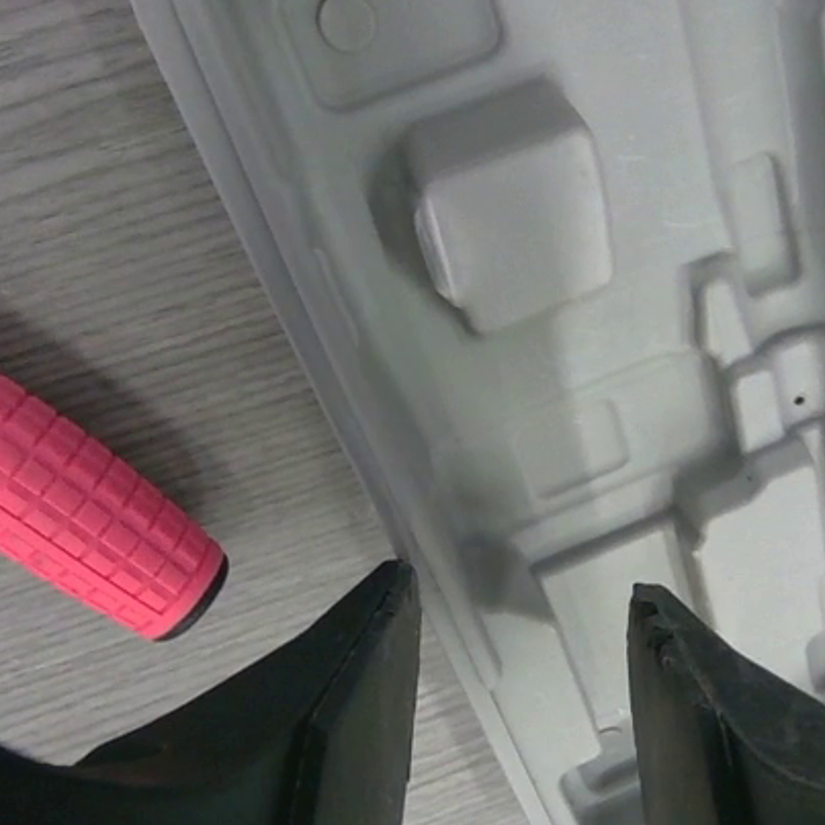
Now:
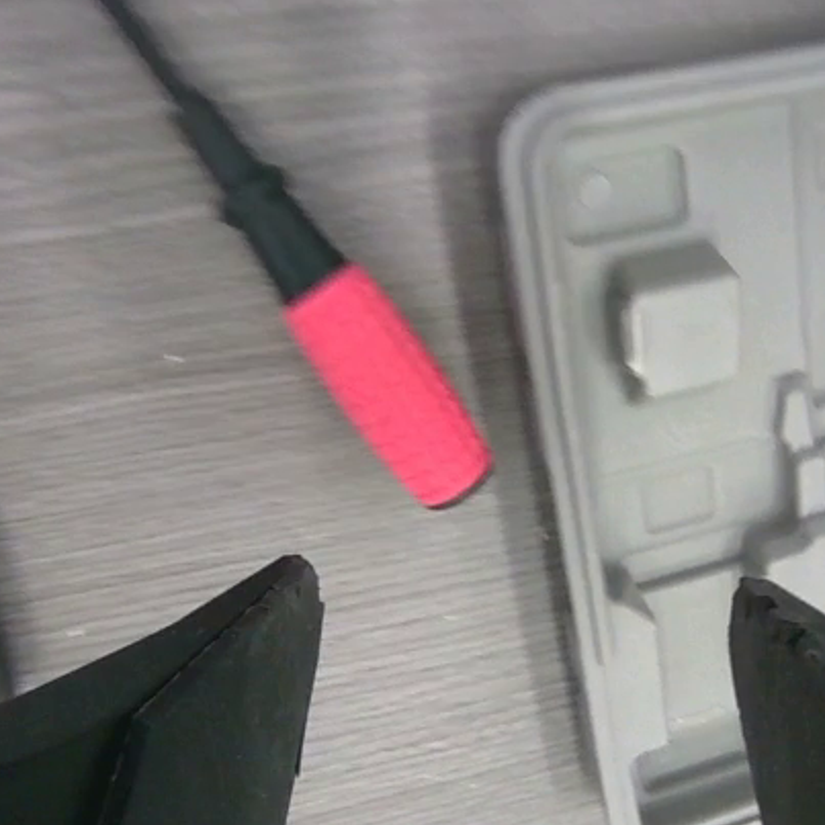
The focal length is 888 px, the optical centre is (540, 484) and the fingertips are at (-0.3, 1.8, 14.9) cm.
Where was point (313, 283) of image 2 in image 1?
out of view
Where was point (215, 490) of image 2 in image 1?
out of view
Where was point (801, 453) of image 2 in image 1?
[736, 367]
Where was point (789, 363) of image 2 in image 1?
[703, 241]
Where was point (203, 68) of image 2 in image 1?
out of view
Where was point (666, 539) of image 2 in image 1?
[565, 502]
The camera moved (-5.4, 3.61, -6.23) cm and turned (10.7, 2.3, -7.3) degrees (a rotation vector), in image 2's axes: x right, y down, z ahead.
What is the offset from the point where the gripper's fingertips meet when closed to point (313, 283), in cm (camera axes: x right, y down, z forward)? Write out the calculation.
Match in image 1: out of view, so can't triangulate
Depth: about 17.8 cm
Right of the camera = (x - centre x) * depth / focal length = (313 - 540) * 17.8 / 888 = -4.6 cm
Down from the camera = (y - centre y) * depth / focal length = (283 - 484) * 17.8 / 888 = -4.0 cm
Offset = (right, down, depth) - fingertips = (-4.6, -4.0, 17.8) - (-0.3, 1.8, 14.9) = (-4.3, -5.8, 2.9) cm
Between the fingers? no
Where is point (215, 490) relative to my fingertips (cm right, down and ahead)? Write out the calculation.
Match in image 1: out of view, so can't triangulate
Depth: about 20.4 cm
Right of the camera = (x - centre x) * depth / focal length = (215 - 540) * 20.4 / 888 = -7.5 cm
Down from the camera = (y - centre y) * depth / focal length = (490 - 484) * 20.4 / 888 = 0.1 cm
Offset = (right, down, depth) - fingertips = (-7.5, 0.1, 20.4) - (-0.3, 1.8, 14.9) = (-7.2, -1.7, 5.5) cm
Between the fingers? no
